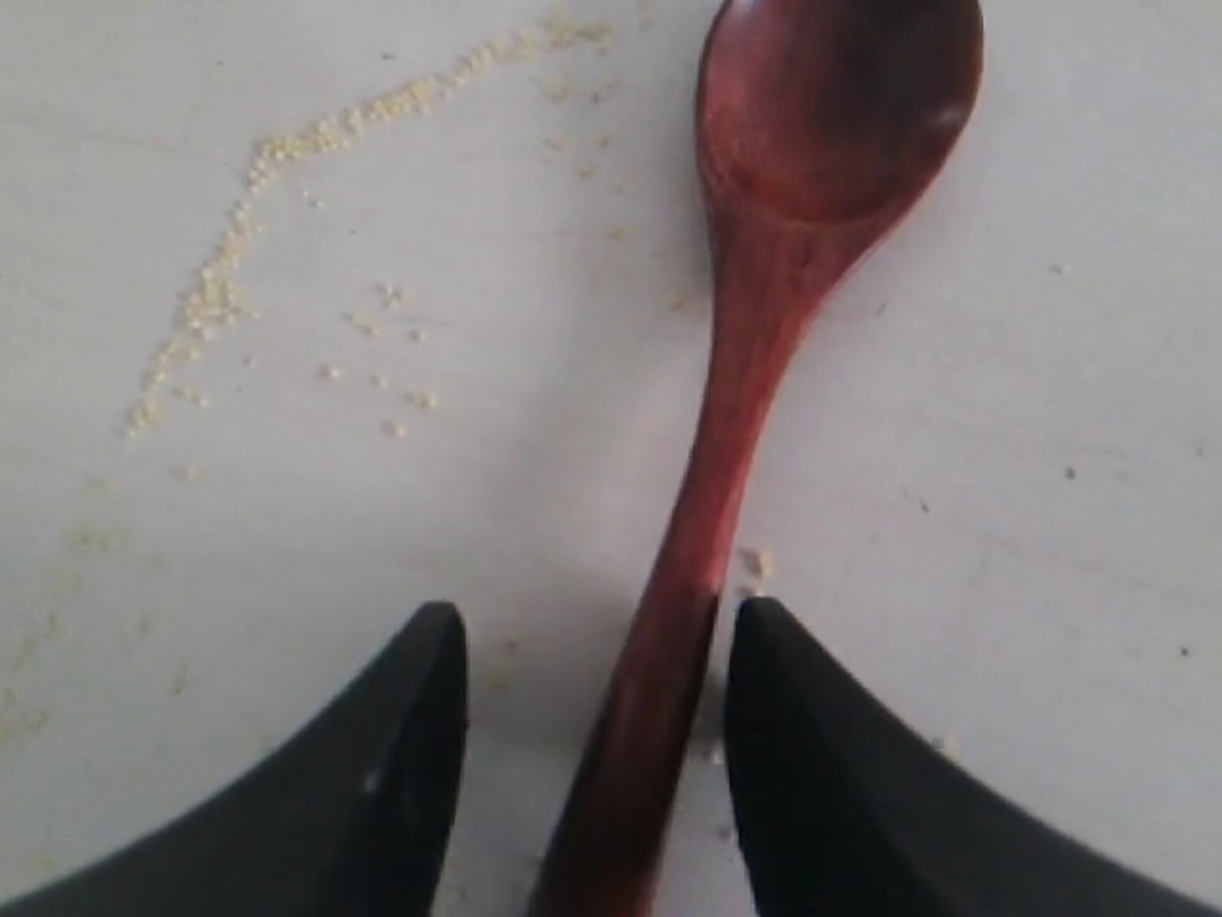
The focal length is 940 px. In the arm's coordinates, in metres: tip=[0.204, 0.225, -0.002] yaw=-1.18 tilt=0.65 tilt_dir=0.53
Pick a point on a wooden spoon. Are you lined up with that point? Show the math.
Wooden spoon: at (833, 104)
Where the gripper would land if lowered straight down: (603, 669)
Offset right in the image ~ 0.034 m
Offset up in the image ~ 0.085 m
Image right, in the arm's axes = (cos(yaw), sin(yaw)) = (cos(-1.18), sin(-1.18)) = (0.381, -0.925)
Image up, in the arm's axes = (-sin(yaw), cos(yaw)) = (0.925, 0.381)
Move = offset right * image right + offset up * image up = 0.034 * (0.381, -0.925) + 0.085 * (0.925, 0.381) = (0.092, 0.001) m
Goal = tip + move = (0.204, 0.225) + (0.092, 0.001) = (0.296, 0.226) m
Length of the move = sqrt(0.092**2 + 0.001**2) = 0.092 m
Lined up (within 0.02 m)? 0.092 >= 0.02, so no
